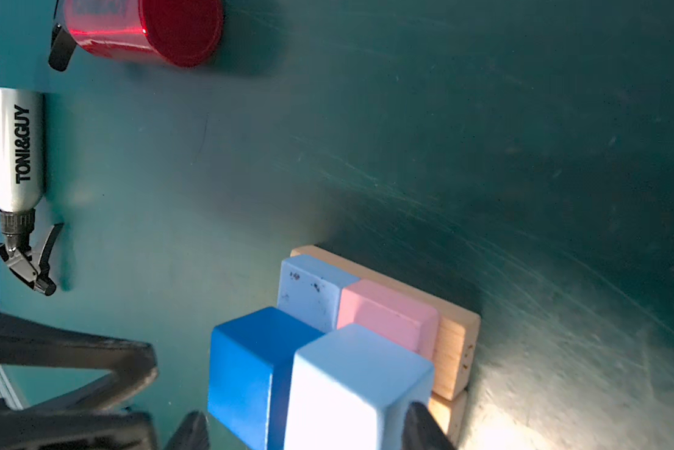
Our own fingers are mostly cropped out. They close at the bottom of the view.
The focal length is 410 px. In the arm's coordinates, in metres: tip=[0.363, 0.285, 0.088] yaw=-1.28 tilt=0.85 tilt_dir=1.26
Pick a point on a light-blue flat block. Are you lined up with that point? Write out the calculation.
Light-blue flat block: pixel (310, 290)
Where the gripper would land if lowered vertically: (288, 430)
Gap right in the picture ≈ -0.032 m (measured parallel to the ground, though from here the point appears right of the landing spot)
Gap up in the picture ≈ 0.017 m
Picture right, in the arm's axes = (cos(yaw), sin(yaw)) = (cos(-1.28), sin(-1.28)) = (0.287, -0.958)
Picture up, in the arm's axes = (-sin(yaw), cos(yaw)) = (0.958, 0.287)
Move = gap right × picture right + gap up × picture up = -0.032 × (0.287, -0.958) + 0.017 × (0.958, 0.287) = (0.007, 0.036) m
Goal = tip + move = (0.363, 0.285) + (0.007, 0.036) = (0.370, 0.321) m
Length of the move = √(0.007² + 0.036²) = 0.037 m
Lined up (within 0.02 m)? 0.037 ≥ 0.02, so no
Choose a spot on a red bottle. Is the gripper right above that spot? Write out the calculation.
Red bottle: pixel (142, 11)
Where the gripper would land if lowered vertically: (288, 430)
Gap right in the picture ≈ -0.116 m
Gap up in the picture ≈ 0.125 m
Picture right, in the arm's axes = (cos(yaw), sin(yaw)) = (cos(-1.28), sin(-1.28)) = (0.287, -0.958)
Picture up, in the arm's axes = (-sin(yaw), cos(yaw)) = (0.958, 0.287)
Move = gap right × picture right + gap up × picture up = -0.116 × (0.287, -0.958) + 0.125 × (0.958, 0.287) = (0.086, 0.147) m
Goal = tip + move = (0.363, 0.285) + (0.086, 0.147) = (0.449, 0.432) m
Length of the move = √(0.086² + 0.147²) = 0.170 m
Lined up (within 0.02 m)? 0.170 ≥ 0.02, so no
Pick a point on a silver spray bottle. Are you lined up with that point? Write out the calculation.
Silver spray bottle: pixel (16, 152)
Where the gripper would land if lowered vertically: (288, 430)
Gap right in the picture ≈ -0.400 m
Gap up in the picture ≈ 0.081 m
Picture right, in the arm's axes = (cos(yaw), sin(yaw)) = (cos(-1.28), sin(-1.28)) = (0.287, -0.958)
Picture up, in the arm's axes = (-sin(yaw), cos(yaw)) = (0.958, 0.287)
Move = gap right × picture right + gap up × picture up = -0.400 × (0.287, -0.958) + 0.081 × (0.958, 0.287) = (-0.037, 0.406) m
Goal = tip + move = (0.363, 0.285) + (-0.037, 0.406) = (0.326, 0.691) m
Length of the move = √((-0.037)² + 0.406²) = 0.408 m
Lined up (within 0.02 m)? 0.408 ≥ 0.02, so no
